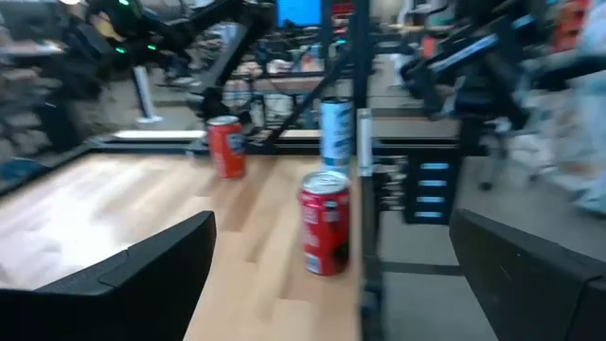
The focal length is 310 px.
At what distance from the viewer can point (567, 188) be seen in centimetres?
214.1

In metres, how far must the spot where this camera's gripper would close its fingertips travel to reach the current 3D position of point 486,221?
0.048

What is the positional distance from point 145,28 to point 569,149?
2.673 meters

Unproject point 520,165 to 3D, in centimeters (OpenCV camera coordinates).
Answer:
(185.0, -6.6, 260.9)

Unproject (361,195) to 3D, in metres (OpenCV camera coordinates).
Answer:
(0.103, 0.041, 0.563)

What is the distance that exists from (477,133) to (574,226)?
174.2cm

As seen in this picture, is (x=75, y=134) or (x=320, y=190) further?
(x=75, y=134)

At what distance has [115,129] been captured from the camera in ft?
12.527

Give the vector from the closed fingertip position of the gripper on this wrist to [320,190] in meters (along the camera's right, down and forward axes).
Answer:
(0.007, 0.001, 0.231)

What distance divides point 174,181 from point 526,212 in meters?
2.192

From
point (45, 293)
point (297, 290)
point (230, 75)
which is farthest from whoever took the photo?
point (230, 75)

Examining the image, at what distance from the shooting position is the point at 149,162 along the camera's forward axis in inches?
29.92

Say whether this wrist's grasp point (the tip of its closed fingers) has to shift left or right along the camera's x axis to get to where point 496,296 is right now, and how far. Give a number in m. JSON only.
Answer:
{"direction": "right", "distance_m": 0.043}

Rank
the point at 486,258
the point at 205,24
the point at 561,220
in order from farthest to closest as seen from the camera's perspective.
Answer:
the point at 561,220 → the point at 205,24 → the point at 486,258

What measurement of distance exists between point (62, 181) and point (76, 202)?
0.138 meters

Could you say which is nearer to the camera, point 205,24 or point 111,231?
point 111,231

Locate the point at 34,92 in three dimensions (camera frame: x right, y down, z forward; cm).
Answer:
(-295.6, -88.1, 331.4)

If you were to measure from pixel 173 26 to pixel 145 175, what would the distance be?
0.327m

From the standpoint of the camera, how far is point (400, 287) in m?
1.440

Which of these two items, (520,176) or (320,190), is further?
(520,176)

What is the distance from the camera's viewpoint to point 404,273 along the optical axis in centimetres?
151.8

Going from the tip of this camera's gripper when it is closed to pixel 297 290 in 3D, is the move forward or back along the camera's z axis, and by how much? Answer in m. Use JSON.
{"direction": "forward", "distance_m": 0.263}

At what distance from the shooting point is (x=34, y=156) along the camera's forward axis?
3.187m

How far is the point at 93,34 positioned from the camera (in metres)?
0.473

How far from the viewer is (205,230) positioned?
3.80 inches

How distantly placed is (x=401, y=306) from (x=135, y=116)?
14.383ft

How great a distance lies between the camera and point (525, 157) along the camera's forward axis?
8.797 feet
